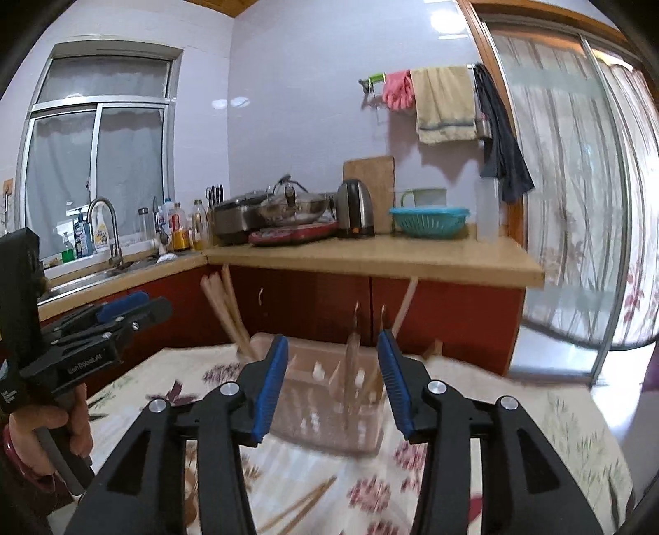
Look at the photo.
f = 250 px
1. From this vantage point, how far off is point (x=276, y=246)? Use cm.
92.5
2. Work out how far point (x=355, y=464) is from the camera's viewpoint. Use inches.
10.4
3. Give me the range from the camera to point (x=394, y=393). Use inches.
3.4
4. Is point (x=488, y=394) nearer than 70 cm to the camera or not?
yes
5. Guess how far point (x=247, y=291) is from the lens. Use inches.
34.9
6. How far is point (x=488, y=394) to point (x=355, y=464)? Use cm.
26.1
